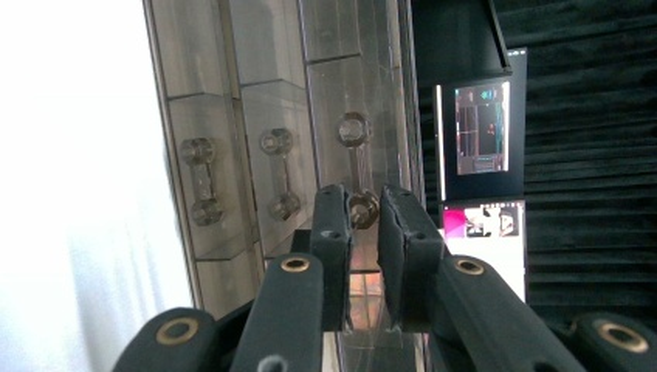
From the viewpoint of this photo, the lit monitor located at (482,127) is 54.6 in away.
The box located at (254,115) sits 4.4 in from the camera.
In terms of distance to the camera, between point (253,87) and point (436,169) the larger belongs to point (436,169).
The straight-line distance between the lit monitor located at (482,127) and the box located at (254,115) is 57.1 in.
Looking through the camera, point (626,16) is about 59.8 in away.
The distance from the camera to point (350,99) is 4.0 in.
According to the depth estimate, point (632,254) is 64.9 in from the camera.
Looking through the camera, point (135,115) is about 5.0 in away.
